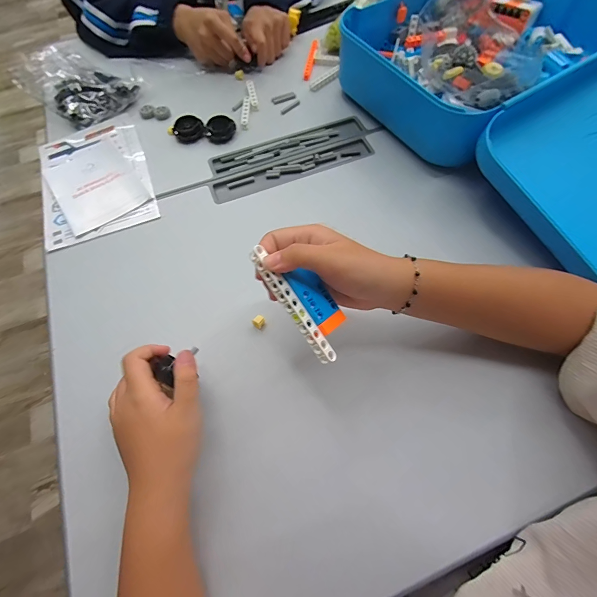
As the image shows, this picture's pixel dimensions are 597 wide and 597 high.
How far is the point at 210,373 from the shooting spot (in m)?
0.350

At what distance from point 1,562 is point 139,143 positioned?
1016 mm

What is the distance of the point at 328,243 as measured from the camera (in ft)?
0.841

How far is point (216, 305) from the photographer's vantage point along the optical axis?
384mm

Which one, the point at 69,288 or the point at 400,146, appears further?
the point at 400,146

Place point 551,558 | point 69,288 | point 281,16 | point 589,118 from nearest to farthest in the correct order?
1. point 551,558
2. point 69,288
3. point 589,118
4. point 281,16

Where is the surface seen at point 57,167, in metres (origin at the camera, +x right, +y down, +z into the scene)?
(-0.350, -0.190, 0.470)

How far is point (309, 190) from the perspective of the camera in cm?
45.9

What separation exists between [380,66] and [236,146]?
223mm

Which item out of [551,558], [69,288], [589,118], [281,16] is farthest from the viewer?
[281,16]

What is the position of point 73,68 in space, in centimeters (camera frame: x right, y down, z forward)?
(-35.0, -35.8, 50.3)

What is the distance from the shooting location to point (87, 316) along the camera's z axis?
0.364 meters

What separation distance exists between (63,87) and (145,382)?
1.828ft

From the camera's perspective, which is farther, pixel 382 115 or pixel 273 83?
pixel 273 83

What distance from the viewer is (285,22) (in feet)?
1.797

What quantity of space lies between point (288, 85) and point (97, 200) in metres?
0.355

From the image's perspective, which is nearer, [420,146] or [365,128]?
[420,146]

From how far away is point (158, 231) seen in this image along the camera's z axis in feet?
1.371

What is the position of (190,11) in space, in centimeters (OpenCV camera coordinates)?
(-17.3, -45.9, 51.8)

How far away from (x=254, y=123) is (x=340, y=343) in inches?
14.74

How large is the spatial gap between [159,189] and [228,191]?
95mm

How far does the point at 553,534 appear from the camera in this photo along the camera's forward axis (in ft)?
0.796

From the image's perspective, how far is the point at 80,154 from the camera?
1.575ft
